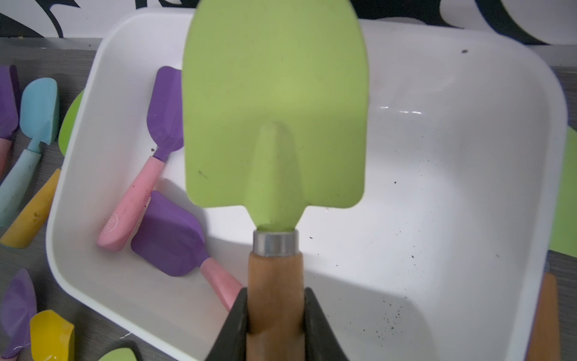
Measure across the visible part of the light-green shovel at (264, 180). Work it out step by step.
True size ≈ 7.3 cm
Edge pixels: (186, 180), (363, 180)
Size in the image = 363 - 186 = 177 px
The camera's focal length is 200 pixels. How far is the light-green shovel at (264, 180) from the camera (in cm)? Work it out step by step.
Distance from the camera = focal length · true size / size in the image = 200 · 7.3 / 177 = 8.2 cm
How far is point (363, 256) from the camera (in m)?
0.186
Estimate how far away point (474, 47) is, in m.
0.127
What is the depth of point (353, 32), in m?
0.082
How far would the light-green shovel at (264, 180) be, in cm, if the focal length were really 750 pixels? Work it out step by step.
Distance from the camera = focal length · true size / size in the image = 750 · 7.3 / 177 = 30.9 cm
